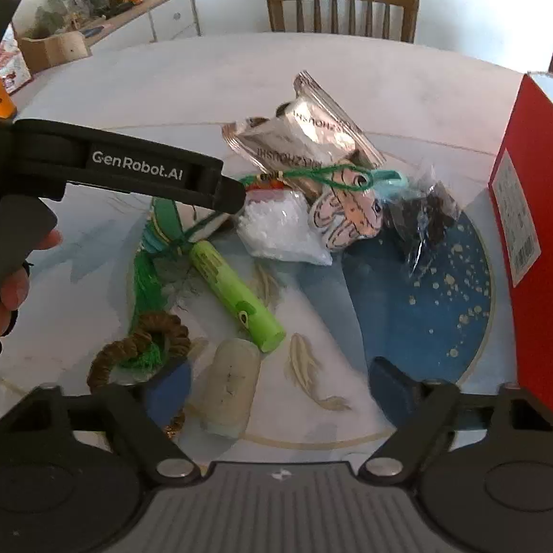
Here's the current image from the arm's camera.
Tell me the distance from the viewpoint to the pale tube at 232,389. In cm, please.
Approximately 17.2 cm
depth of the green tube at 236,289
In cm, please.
Approximately 20.1 cm
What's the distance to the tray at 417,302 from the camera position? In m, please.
Approximately 0.204 m
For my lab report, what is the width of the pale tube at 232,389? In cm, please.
Approximately 2.6 cm
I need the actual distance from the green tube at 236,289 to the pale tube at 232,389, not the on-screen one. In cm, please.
Approximately 5.7 cm
